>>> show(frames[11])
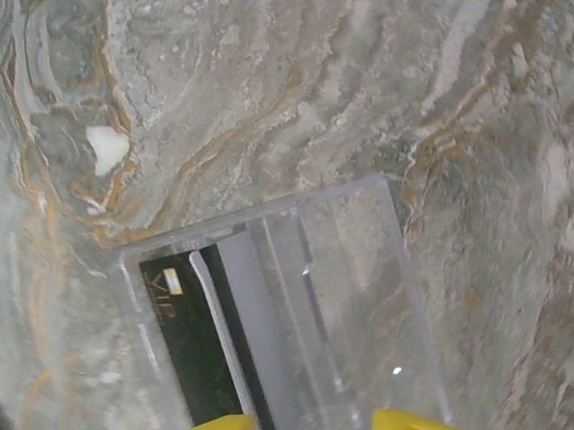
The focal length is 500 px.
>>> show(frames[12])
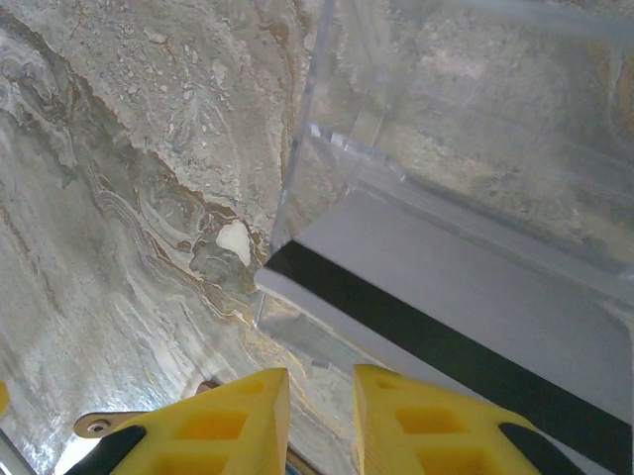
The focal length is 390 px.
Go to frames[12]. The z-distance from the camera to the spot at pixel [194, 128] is 0.18 metres.
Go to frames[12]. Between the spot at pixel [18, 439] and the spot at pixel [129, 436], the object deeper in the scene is the spot at pixel [18, 439].
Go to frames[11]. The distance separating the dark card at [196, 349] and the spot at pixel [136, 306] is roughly 0.05 metres.
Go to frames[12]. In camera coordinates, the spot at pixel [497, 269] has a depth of 0.12 metres.
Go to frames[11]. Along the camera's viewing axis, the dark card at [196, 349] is 0.20 metres out.
